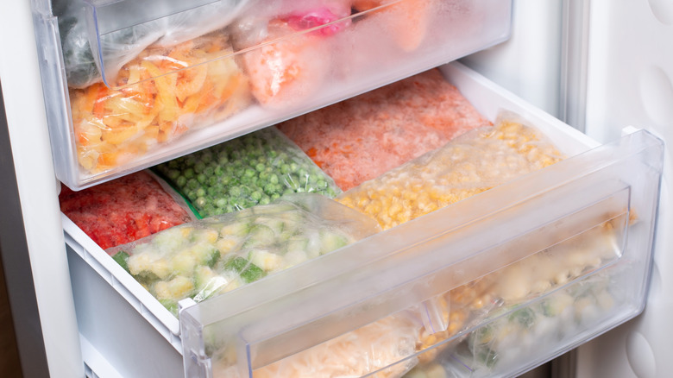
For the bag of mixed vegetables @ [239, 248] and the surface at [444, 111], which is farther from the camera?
the surface at [444, 111]
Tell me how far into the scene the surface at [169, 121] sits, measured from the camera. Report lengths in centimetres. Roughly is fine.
Depth: 93 centimetres.
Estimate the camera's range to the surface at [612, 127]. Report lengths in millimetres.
Its depth is about 1037 millimetres.
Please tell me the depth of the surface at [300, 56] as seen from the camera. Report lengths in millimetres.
Depth: 973 millimetres.
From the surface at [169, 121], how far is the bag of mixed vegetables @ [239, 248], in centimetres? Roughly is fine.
Just about 11 centimetres.
